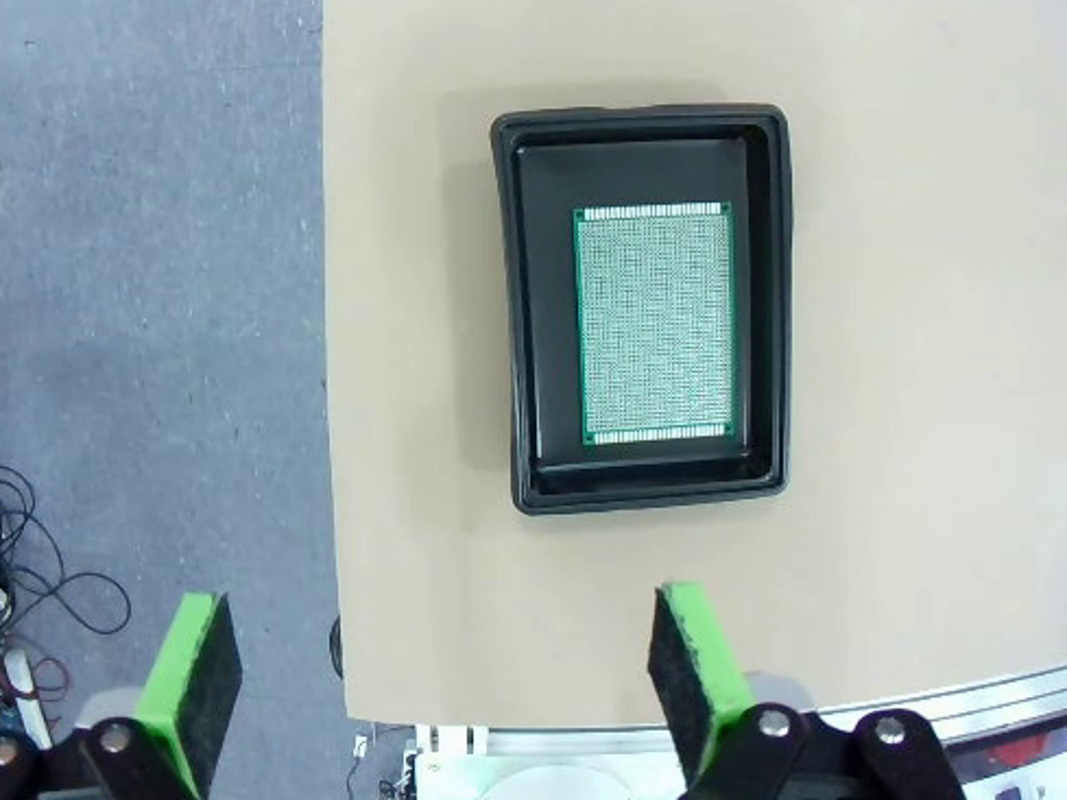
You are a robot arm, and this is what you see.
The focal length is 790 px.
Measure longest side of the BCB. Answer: 11.9 cm.
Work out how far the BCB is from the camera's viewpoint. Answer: 38.3 cm.
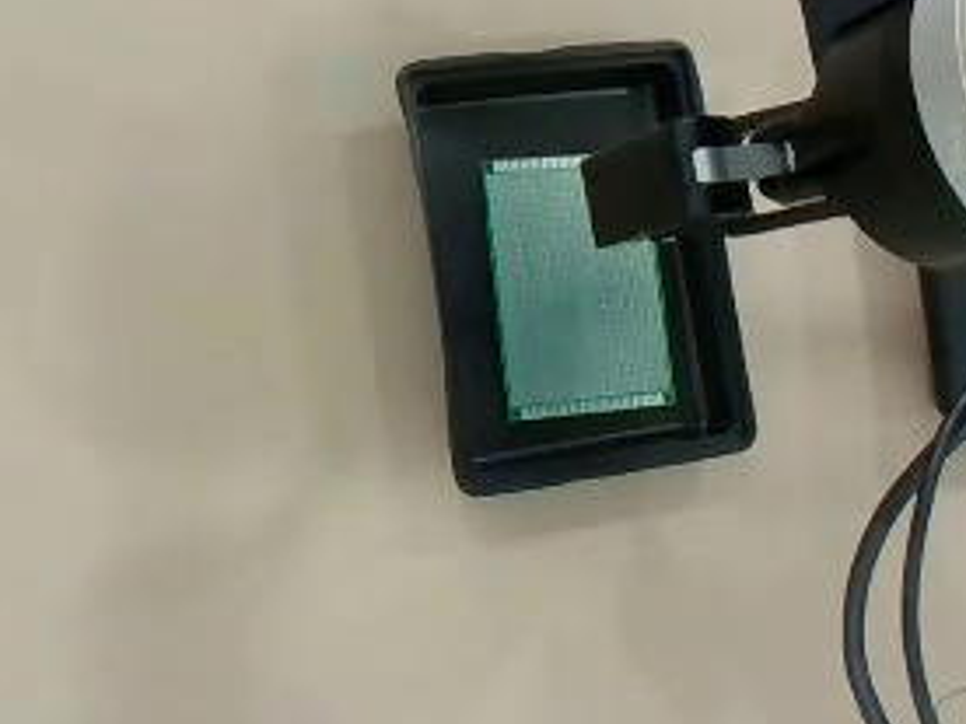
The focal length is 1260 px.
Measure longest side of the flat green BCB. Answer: 11.8 cm.
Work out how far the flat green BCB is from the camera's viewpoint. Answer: 57.1 cm.
